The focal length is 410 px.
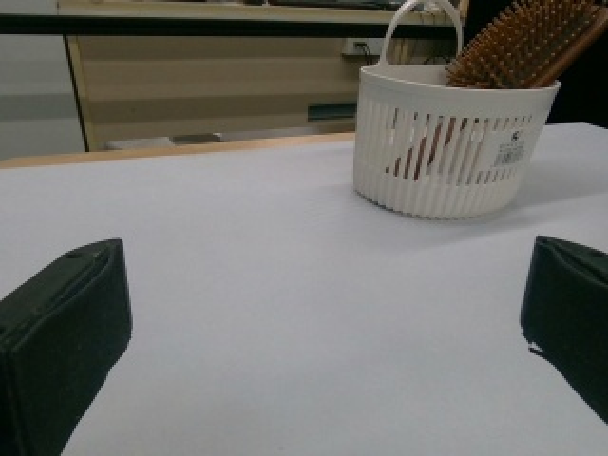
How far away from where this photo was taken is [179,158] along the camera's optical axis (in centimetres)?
42.2

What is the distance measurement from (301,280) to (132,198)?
171 mm

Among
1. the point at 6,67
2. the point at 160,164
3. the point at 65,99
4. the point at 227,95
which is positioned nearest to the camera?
the point at 160,164

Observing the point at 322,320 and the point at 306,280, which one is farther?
the point at 306,280

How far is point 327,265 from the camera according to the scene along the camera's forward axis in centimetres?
26.7

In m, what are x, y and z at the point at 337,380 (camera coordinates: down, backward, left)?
(0.069, -0.187, -0.015)

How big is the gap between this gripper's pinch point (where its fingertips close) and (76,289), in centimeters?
6.2

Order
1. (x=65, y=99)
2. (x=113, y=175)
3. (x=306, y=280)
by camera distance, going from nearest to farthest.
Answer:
(x=306, y=280), (x=113, y=175), (x=65, y=99)

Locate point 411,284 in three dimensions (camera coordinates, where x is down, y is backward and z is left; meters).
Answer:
(0.034, -0.256, -0.065)

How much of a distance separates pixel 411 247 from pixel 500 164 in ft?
0.318

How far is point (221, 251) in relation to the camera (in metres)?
0.272

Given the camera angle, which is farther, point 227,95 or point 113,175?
point 227,95

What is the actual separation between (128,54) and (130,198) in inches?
44.09

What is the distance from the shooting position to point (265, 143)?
0.535 metres

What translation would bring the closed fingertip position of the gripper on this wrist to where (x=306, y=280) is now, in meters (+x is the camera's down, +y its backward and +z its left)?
(0.024, -0.138, 0.002)

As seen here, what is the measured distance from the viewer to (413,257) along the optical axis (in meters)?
0.282

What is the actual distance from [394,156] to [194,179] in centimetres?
17.8

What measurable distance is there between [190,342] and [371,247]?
14.3 centimetres

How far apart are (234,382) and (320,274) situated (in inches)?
3.78

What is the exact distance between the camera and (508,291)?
0.255 meters

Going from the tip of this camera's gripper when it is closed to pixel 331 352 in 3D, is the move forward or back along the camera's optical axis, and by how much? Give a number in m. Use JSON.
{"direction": "forward", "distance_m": 0.088}

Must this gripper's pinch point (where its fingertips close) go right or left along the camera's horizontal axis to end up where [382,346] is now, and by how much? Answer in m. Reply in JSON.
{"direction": "right", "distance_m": 0.035}

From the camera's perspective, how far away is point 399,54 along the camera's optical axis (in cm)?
155.9

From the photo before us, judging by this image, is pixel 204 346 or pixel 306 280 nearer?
pixel 204 346

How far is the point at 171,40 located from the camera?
50.16 inches

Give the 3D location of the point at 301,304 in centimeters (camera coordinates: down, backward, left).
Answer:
(4.3, -23.1, 0.2)

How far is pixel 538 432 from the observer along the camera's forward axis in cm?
17.1
